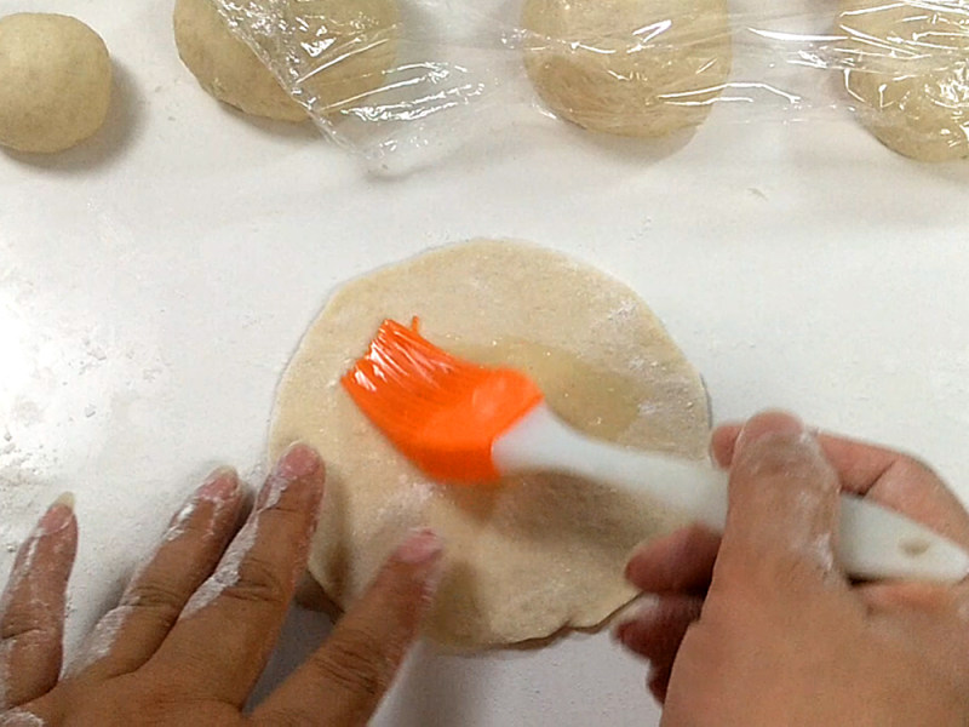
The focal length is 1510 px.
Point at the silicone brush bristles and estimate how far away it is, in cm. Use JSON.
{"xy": [439, 404], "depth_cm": 42.1}
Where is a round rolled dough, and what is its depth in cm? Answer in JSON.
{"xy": [517, 517], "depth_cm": 43.5}
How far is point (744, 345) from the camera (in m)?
0.46
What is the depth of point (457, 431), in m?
0.41
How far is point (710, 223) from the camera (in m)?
0.47
